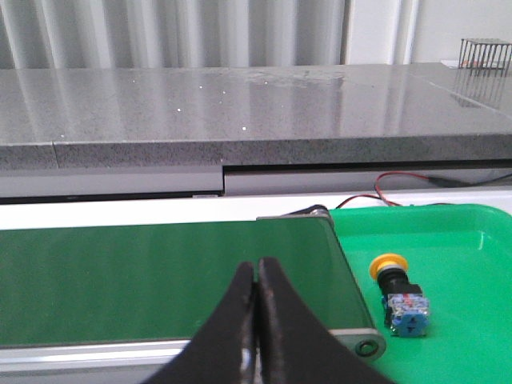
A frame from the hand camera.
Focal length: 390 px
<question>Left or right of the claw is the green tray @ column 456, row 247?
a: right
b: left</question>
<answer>a: right</answer>
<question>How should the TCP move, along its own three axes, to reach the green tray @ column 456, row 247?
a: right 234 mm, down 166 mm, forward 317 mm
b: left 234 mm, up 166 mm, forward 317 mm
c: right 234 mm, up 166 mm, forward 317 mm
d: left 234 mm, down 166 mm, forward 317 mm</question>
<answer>a: right 234 mm, down 166 mm, forward 317 mm</answer>
